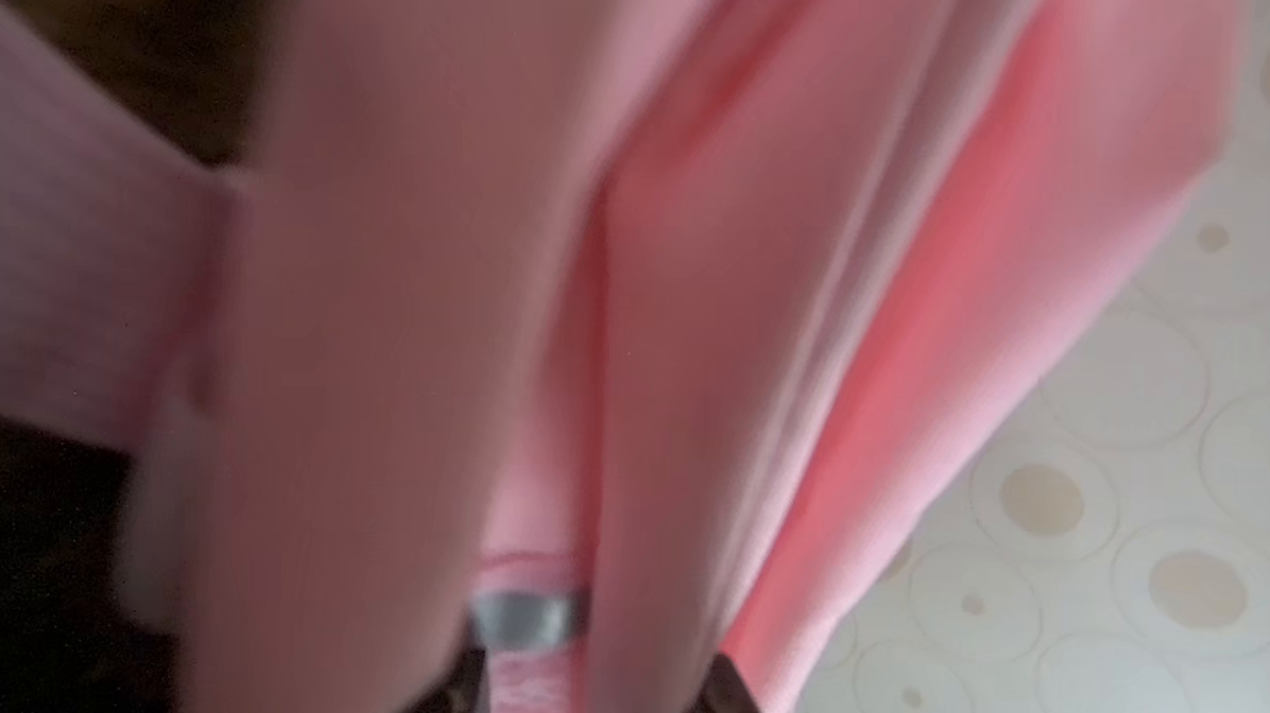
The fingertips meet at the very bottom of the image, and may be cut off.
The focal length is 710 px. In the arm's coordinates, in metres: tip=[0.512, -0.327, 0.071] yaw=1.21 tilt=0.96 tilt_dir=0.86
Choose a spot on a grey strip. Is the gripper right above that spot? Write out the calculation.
Grey strip: at (513, 619)
Going straight down, the gripper lands at: (580, 684)
Offset right in the image ~ -0.002 m
Offset up in the image ~ 0.008 m
Image right, in the arm's axes = (cos(yaw), sin(yaw)) = (cos(1.21), sin(1.21)) = (0.353, 0.936)
Image up, in the arm's axes = (-sin(yaw), cos(yaw)) = (-0.936, 0.353)
Move = offset right * image right + offset up * image up = -0.002 * (0.353, 0.936) + 0.008 * (-0.936, 0.353) = (-0.008, 0.001) m
New position = tip + move = (0.512, -0.327) + (-0.008, 0.001) = (0.504, -0.326) m
Distance to move = sqrt((-0.008)**2 + 0.001**2) = 0.008 m
Lined up (within 0.02 m)? 0.008 < 0.02, so yes
